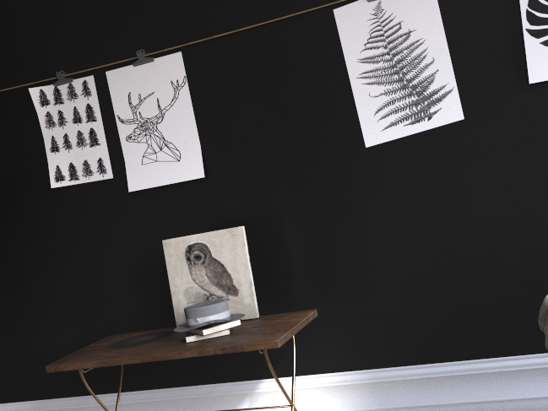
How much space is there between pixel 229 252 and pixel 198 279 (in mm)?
211

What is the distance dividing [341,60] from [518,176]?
0.97 meters

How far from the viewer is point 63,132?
413cm

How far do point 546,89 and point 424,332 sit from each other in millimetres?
1229

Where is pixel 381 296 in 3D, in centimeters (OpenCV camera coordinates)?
(52, 44, 362)

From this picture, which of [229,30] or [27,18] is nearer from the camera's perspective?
[229,30]

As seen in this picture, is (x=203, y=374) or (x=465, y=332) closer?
(x=465, y=332)

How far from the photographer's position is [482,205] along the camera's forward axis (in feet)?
11.2

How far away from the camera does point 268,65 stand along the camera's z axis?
370cm

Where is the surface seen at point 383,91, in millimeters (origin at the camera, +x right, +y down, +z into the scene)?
(508, -526, 3525)

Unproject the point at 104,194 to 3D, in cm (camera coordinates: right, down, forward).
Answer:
(-93, -6, 408)

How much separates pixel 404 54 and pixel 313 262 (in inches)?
42.2

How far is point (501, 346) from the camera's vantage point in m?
3.45

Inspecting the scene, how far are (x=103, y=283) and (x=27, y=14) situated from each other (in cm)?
152

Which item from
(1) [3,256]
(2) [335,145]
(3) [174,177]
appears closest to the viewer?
(2) [335,145]

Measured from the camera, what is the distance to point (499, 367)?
345 cm

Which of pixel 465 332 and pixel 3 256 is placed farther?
pixel 3 256

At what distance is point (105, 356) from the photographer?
3.30 meters

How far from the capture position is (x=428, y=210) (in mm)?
3509

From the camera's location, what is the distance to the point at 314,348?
3.76m

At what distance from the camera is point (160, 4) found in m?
3.86

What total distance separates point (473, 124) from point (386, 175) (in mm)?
451

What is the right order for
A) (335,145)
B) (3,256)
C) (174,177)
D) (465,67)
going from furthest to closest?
1. (3,256)
2. (174,177)
3. (335,145)
4. (465,67)
